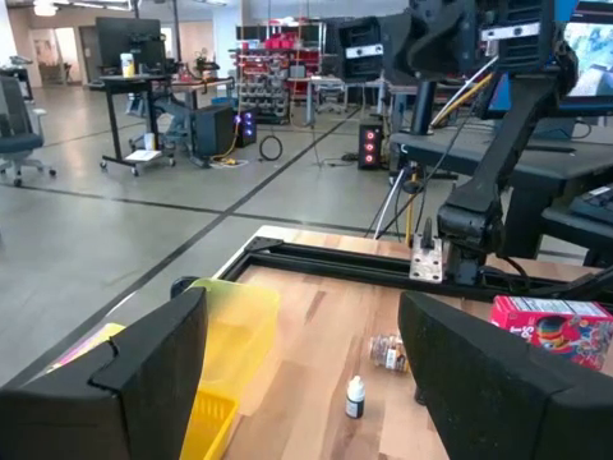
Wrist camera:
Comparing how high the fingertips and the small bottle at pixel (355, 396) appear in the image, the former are higher.
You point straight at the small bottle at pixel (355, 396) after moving 82 mm right and 253 mm down.
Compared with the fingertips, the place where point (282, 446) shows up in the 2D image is lower.
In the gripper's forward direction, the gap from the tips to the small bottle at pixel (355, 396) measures 253 mm.
